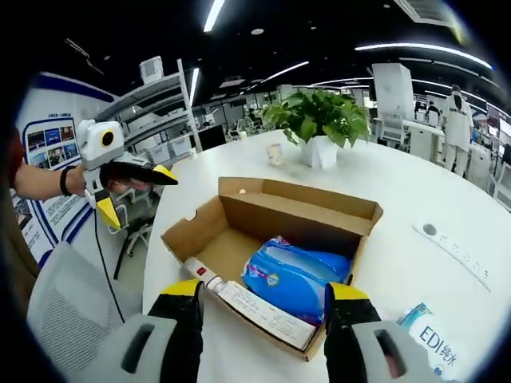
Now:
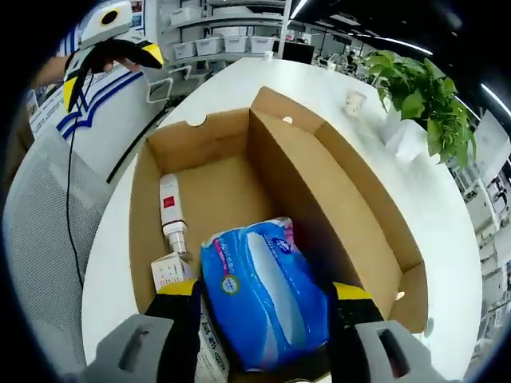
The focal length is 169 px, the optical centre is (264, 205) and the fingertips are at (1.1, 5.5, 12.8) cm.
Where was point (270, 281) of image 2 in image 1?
[294, 261]
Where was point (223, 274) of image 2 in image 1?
[264, 278]
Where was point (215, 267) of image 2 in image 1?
[256, 279]
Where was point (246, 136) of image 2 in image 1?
[224, 215]
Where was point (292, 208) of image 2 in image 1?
[277, 230]
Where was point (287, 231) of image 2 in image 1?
[282, 241]
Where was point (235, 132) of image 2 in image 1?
[217, 214]
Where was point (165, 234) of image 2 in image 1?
[212, 289]
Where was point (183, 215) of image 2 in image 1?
[215, 273]
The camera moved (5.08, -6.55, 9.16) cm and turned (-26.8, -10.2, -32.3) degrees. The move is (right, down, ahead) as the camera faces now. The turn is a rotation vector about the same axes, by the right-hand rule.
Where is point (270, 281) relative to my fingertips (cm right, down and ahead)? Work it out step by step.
In image 1: (294, 261)
Lens distortion: small
Corrected for the turn = (294, 261) rotated by (26.8, 10.2, 32.3) degrees = (310, 200)
Disparity in y = 200 − 281 = -81 px
Pixels from centre = 200 − 205 = -5 px
Depth = (focal length × move down − pixels from centre × move ahead) / disparity = (169 × (-6.55) − (-5) × 9.16) / (-81) = (-1106.95 − (-45.8)) / (-81) = -1061.15 / (-81) = 13.1 cm
Right of the camera ≈ 0.5 cm
Down from the camera ≈ 6.3 cm
From the fingertips = (right, down, depth) − fingertips = (0.5, 6.3, 13.1) − (1.1, 5.5, 12.8) = (-0.6, 0.8, 0.3) cm
Between the fingers? yes
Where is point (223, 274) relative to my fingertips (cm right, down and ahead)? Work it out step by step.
In image 1: (264, 278)
Lens distortion: small
Corrected for the turn = (264, 278) rotated by (26.8, 10.2, 32.3) degrees = (277, 196)
Disparity in y = 196 − 274 = -78 px
Pixels from centre = 196 − 205 = -9 px
Depth = (focal length × move down − pixels from centre × move ahead) / disparity = (169 × (-6.55) − (-9) × 9.16) / (-78) = (-1106.95 − (-82.44)) / (-78) = -1024.51 / (-78) = 13.1 cm
Right of the camera ≈ -3.4 cm
Down from the camera ≈ 5.8 cm
From the fingertips = (right, down, depth) − fingertips = (-3.4, 5.8, 13.1) − (1.1, 5.5, 12.8) = (-4.5, 0.3, 0.3) cm
Between the fingers? maybe
